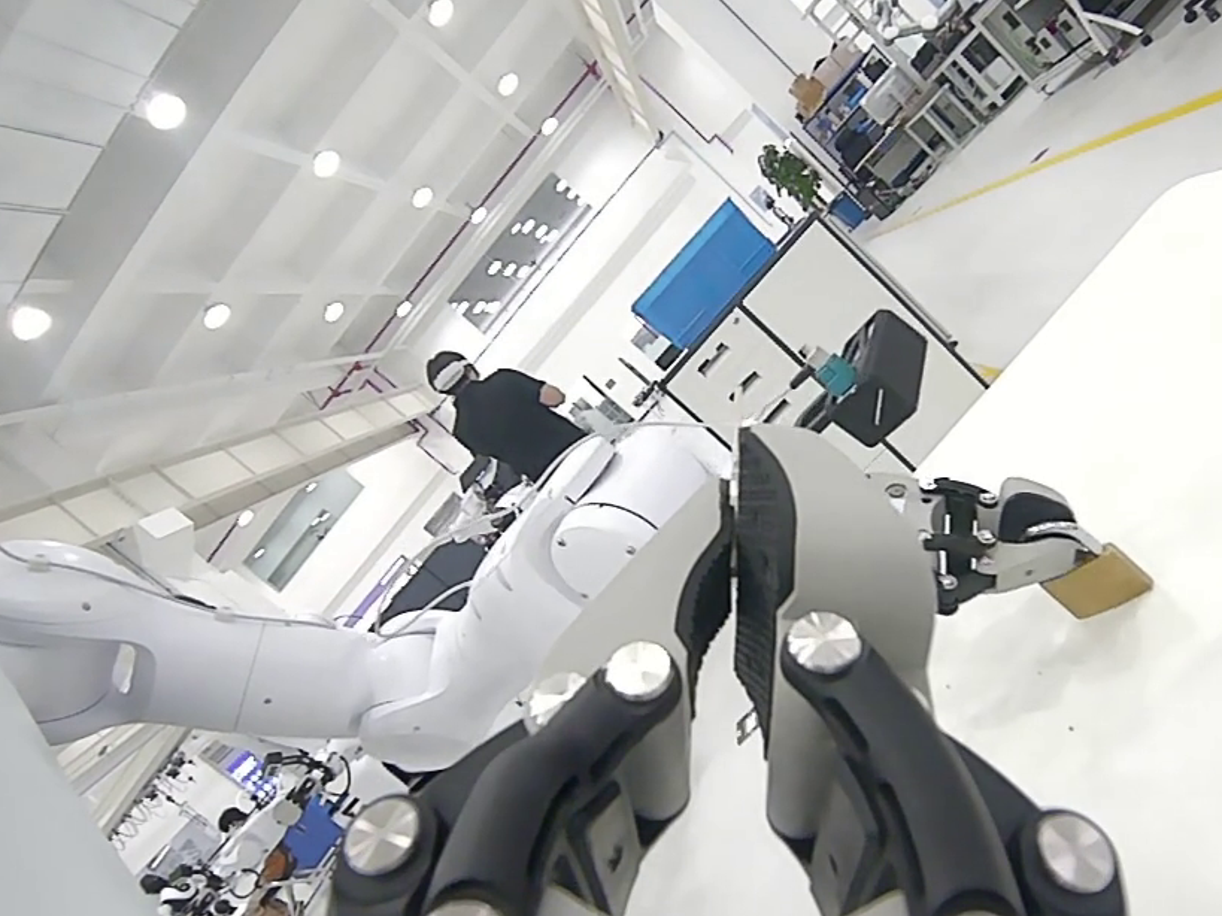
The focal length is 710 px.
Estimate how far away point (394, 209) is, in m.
5.488
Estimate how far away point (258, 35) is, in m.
3.437
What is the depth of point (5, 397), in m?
3.656
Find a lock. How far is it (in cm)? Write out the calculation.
Location: (1103, 585)
Opposite edges: (1066, 609), (1135, 562)
Size in the image = √((1135 - 1066)² + (609 - 562)²) = 83 px
Physical size ≈ 4.3 cm
Depth = focal length · physical size / size in the image = 710 · 4.3 / 83 = 36.8 cm
